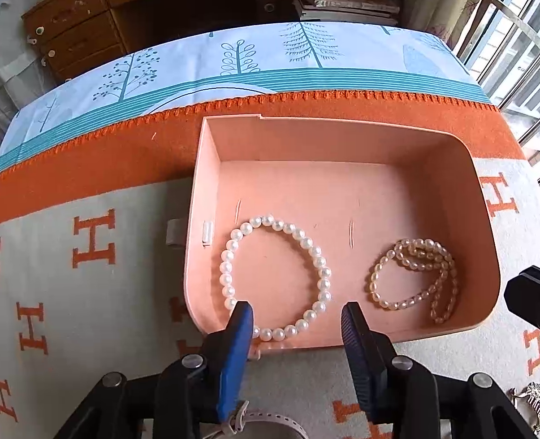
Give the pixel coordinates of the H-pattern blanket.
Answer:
(71, 296)

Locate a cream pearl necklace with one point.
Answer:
(443,269)

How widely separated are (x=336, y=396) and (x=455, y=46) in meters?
0.67

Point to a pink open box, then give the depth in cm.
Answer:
[486,224], 13.3 cm

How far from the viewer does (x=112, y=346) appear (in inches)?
6.06

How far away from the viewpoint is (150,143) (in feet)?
0.70

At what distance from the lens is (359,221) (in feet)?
0.59

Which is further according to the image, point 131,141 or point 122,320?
point 131,141

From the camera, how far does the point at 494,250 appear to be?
12.4 cm

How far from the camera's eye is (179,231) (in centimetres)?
15.2

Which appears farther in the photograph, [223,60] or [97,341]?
[223,60]

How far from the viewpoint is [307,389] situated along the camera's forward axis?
0.467 feet

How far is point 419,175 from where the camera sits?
0.19 meters

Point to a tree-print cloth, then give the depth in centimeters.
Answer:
(250, 63), 25.0 centimeters

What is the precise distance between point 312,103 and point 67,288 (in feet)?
0.83

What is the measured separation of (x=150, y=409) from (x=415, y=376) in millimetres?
76

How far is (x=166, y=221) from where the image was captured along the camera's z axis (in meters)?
0.19

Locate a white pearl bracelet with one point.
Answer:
[323,271]

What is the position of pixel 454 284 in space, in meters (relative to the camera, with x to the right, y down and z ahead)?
(0.126, 0.043, 0.155)

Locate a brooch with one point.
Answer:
[535,402]

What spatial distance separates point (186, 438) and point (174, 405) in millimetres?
12

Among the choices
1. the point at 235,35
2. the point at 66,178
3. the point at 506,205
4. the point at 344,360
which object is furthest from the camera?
the point at 235,35

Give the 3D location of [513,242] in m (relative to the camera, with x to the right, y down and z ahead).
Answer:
(0.211, 0.015, 0.170)
